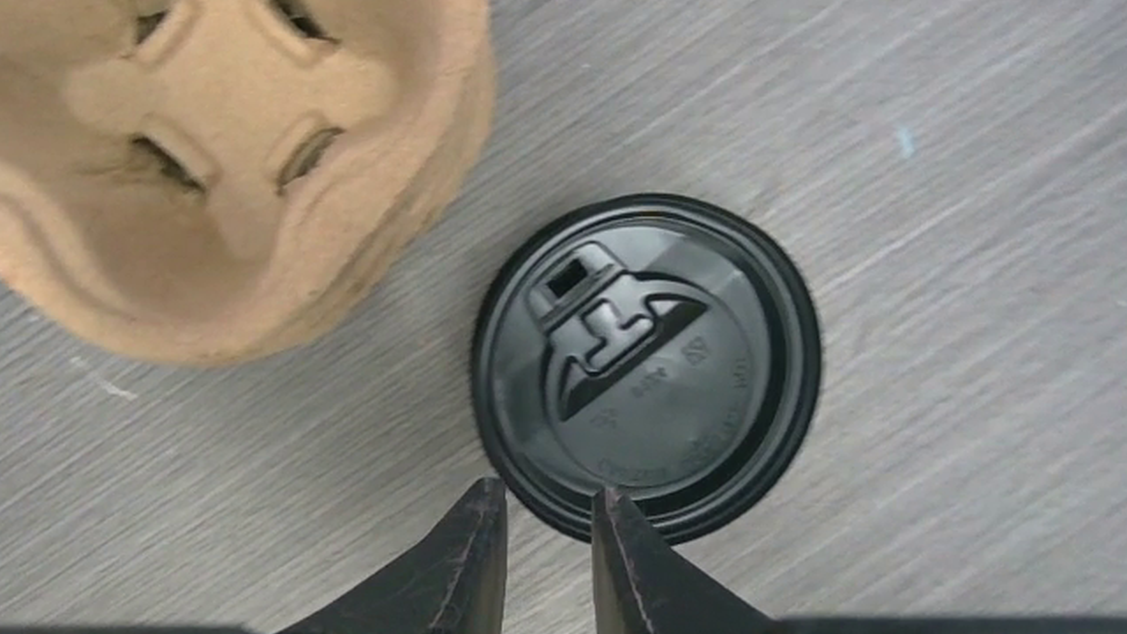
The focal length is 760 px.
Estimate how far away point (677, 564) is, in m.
0.103
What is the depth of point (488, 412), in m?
0.197
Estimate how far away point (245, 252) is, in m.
0.179
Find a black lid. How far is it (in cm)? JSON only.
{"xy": [647, 337], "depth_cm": 20.1}
